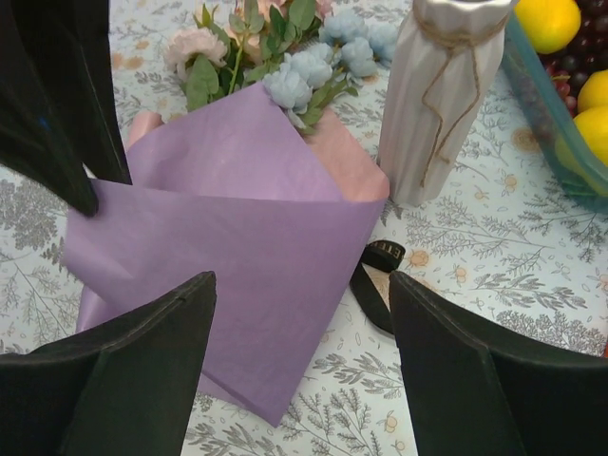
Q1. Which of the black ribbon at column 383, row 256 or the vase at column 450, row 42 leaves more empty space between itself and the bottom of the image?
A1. The vase.

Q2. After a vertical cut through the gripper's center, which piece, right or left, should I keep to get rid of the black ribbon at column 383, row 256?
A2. Left.

